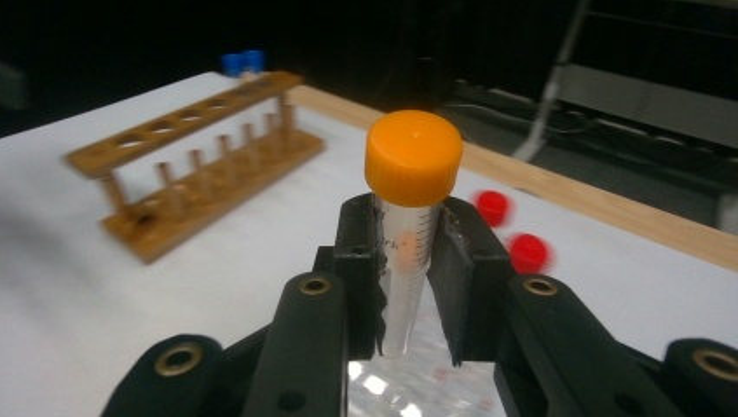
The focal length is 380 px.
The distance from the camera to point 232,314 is 0.287 m.
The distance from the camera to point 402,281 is 0.090 m.
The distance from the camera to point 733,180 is 1.605 m.
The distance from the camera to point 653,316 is 0.303 m.
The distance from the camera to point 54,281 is 0.302 m.
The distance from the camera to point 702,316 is 0.305 m.
